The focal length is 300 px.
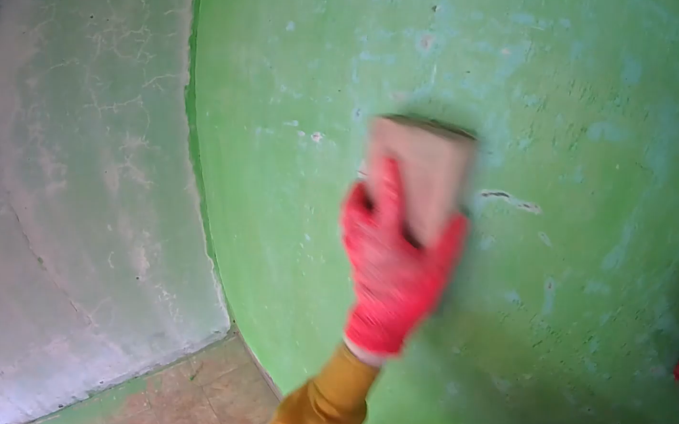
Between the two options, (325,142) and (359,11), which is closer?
(359,11)

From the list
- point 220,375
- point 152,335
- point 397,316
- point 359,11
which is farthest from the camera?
point 220,375

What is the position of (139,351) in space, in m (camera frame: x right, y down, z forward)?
(-1.274, 0.825, 1.368)

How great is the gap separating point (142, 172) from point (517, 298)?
4.115 feet

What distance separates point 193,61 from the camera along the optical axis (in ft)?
2.955

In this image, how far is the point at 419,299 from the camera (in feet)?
0.773

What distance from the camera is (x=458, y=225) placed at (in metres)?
0.238

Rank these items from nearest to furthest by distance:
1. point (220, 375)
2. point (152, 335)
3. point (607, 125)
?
point (607, 125) < point (152, 335) < point (220, 375)

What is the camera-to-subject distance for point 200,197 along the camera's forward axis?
1.221m

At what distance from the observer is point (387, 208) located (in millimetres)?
250

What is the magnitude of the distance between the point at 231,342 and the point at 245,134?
1.737m

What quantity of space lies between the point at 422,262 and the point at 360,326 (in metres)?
0.084

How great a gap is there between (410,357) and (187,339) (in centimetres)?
173.5

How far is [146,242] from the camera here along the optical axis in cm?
113.5

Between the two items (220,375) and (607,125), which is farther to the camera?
(220,375)

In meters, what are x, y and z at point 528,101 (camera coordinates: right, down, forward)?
(0.142, -0.089, 0.181)

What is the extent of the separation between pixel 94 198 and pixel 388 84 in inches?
47.03

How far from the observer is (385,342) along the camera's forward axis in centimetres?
24.2

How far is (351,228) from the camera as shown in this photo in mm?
281

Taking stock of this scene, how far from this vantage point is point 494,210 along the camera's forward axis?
23.3cm

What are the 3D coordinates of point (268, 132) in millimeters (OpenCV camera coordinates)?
(-136, -154, 539)

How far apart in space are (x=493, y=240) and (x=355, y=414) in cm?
22.2

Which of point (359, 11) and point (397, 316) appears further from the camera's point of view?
point (359, 11)
